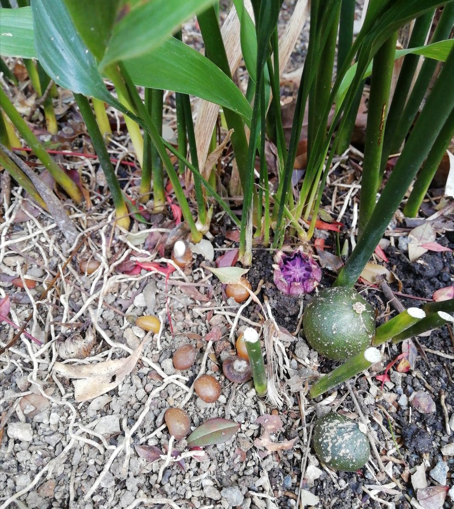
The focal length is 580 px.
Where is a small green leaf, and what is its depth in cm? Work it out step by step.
Location: (212, 432)
Opposite edges: (187, 440), (239, 424)
Size in pixels = √((239 - 187)² + (440 - 424)²) = 54 px
Actual size ≈ 2.5 cm
Depth = focal length · actual size / size in pixels = 580 · 2.5 / 54 = 26.9 cm
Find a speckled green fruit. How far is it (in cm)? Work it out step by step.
Location: (339, 323)
Opposite edges: (315, 296), (362, 349)
Size in pixels = √((362 - 315)² + (349 - 296)²) = 71 px
Actual size ≈ 3.2 cm
Depth = focal length · actual size / size in pixels = 580 · 3.2 / 71 = 26.1 cm
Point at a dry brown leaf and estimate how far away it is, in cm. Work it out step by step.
Location: (99, 374)
Opposite edges: (73, 382), (140, 353)
Size in pixels = √((140 - 73)² + (382 - 353)²) = 73 px
Actual size ≈ 3.6 cm
Depth = focal length · actual size / size in pixels = 580 · 3.6 / 73 = 28.6 cm
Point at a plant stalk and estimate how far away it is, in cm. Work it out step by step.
Location: (375, 128)
Opposite edges: (359, 233), (395, 32)
Size in pixels = √((395 - 359)² + (233 - 32)²) = 204 px
Actual size ≈ 9.0 cm
Depth = focal length · actual size / size in pixels = 580 · 9.0 / 204 = 25.6 cm
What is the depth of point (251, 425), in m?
0.273
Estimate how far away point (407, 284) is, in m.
0.308
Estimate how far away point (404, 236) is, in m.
0.325
